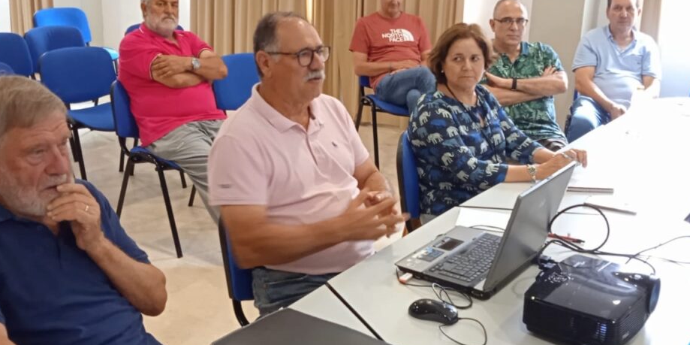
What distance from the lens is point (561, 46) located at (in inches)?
177

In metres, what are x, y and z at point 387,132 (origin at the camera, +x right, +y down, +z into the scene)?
(0.37, -0.35, 5.64)

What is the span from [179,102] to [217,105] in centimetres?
42

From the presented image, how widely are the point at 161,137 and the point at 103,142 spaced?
224cm

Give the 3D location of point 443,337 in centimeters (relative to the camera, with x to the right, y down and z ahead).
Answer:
(19, 32, 127)

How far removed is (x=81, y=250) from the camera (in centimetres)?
137

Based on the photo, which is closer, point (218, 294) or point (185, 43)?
point (218, 294)

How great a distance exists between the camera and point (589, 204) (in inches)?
78.1

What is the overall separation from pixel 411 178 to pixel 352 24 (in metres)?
3.66

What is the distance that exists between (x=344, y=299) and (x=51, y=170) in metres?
0.65

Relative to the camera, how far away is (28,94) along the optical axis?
4.13 ft

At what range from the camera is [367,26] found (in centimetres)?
461

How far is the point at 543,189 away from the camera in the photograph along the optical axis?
1417 mm

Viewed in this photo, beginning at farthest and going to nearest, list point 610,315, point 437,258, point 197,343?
point 197,343, point 437,258, point 610,315

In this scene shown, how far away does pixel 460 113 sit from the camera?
7.53 ft

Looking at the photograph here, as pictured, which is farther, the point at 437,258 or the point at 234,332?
the point at 437,258

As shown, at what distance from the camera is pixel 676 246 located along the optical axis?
1.71 metres

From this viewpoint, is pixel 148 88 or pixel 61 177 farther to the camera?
pixel 148 88

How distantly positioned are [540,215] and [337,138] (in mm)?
682

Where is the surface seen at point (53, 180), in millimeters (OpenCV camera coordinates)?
(-580, 15, 1297)

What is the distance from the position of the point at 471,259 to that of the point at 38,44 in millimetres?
4565

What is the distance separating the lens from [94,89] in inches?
164

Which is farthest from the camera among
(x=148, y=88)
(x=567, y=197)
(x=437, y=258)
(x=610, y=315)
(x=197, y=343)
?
(x=148, y=88)
